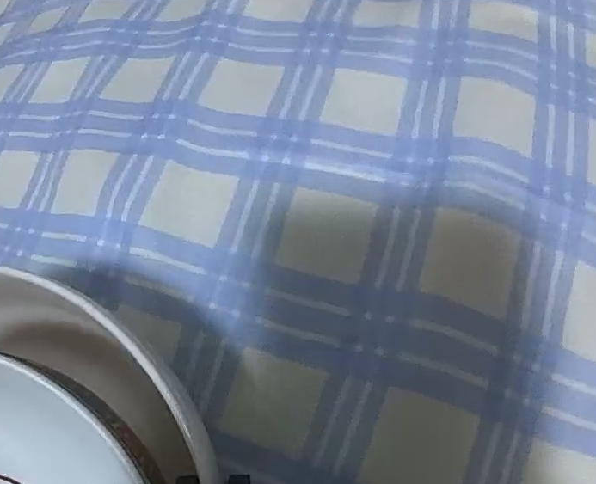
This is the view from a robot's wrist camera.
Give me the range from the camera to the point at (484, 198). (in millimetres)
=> That's 171 millimetres.
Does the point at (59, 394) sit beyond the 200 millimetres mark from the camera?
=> no
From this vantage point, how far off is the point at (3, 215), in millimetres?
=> 212 millimetres.
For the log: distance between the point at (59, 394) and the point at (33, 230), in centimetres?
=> That's roughly 12.2 centimetres.
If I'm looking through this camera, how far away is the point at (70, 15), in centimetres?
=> About 27.0 centimetres.
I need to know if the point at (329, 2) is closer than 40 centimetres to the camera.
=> yes
